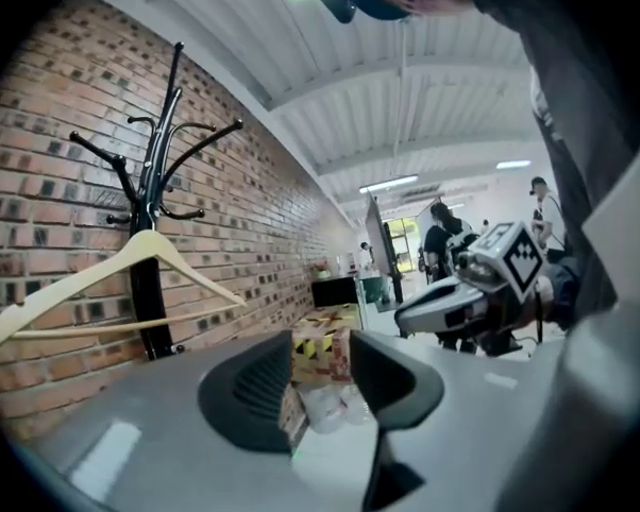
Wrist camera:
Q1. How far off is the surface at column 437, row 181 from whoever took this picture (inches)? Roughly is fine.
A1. Estimated at 123 in.

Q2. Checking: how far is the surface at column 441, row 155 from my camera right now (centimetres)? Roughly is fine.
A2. That's 242 cm.

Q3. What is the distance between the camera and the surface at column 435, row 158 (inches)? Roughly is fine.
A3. It's roughly 100 in from the lens.

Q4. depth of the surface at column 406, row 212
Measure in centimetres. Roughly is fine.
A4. It's about 433 cm away.

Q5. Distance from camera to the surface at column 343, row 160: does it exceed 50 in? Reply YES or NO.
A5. YES

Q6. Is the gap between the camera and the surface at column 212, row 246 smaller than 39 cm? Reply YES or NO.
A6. NO

